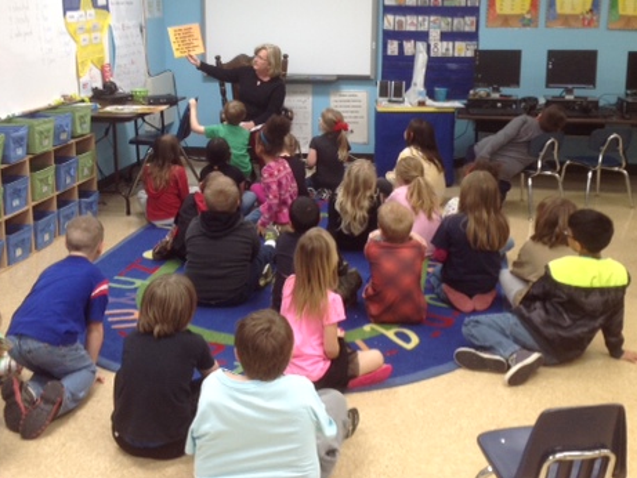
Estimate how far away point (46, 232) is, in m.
5.262
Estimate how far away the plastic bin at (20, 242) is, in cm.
494.9
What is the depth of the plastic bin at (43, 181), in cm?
518.8
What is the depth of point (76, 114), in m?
5.660
